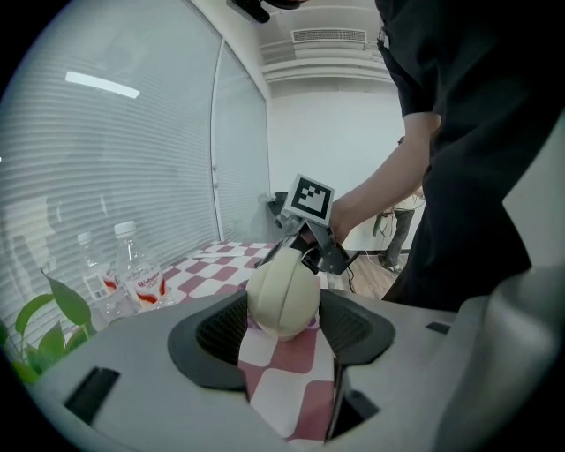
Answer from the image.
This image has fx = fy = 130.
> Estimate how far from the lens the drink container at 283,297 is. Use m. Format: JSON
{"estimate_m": 0.093}
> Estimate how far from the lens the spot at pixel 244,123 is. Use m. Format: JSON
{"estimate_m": 1.054}
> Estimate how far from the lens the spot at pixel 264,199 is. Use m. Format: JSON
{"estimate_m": 1.586}
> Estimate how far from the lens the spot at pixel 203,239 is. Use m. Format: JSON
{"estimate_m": 0.676}
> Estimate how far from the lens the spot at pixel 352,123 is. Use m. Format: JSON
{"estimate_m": 1.538}
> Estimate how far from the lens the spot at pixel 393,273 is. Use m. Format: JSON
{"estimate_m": 1.458}
